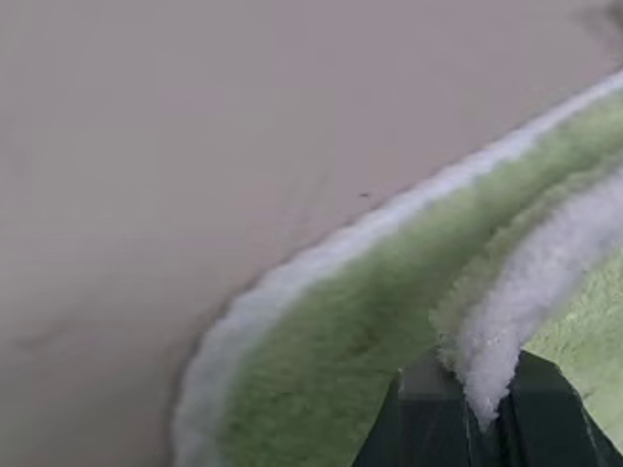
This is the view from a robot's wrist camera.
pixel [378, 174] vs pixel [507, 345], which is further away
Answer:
pixel [378, 174]
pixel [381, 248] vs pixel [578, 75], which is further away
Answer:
pixel [578, 75]
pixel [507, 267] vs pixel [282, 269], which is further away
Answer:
pixel [282, 269]
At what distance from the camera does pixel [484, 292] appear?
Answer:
about 8.2 cm
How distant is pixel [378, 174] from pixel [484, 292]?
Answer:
about 11.5 cm
